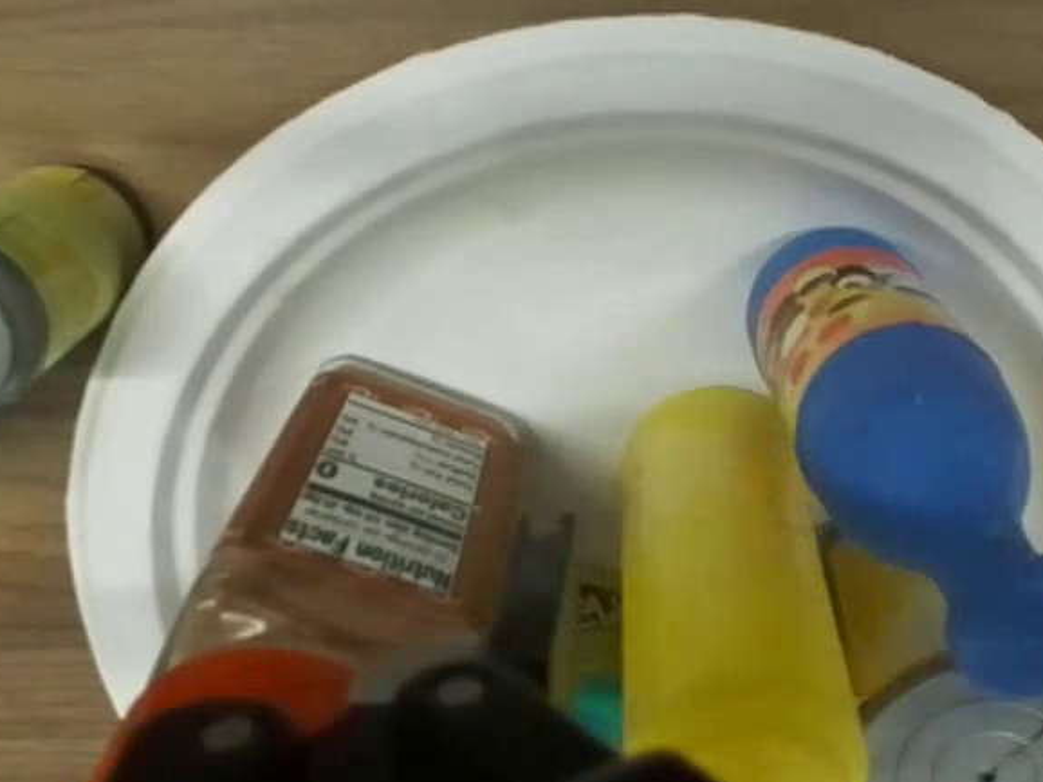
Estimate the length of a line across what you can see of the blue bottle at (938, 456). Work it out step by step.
Actual size ≈ 3.0 cm
Edges: (828, 512), (1018, 417)
Size in the image = √((1018 − 828)² + (512 − 417)²) = 212 px
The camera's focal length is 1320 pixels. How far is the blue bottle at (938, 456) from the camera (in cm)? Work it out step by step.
Distance from the camera = focal length × actual size / size in the image = 1320 × 3.0 / 212 = 18.7 cm
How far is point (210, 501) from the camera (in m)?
0.256
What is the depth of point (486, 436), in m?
0.246
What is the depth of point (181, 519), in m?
0.254
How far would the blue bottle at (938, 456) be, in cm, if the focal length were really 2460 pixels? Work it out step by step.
Distance from the camera = focal length × actual size / size in the image = 2460 × 3.0 / 212 = 34.8 cm
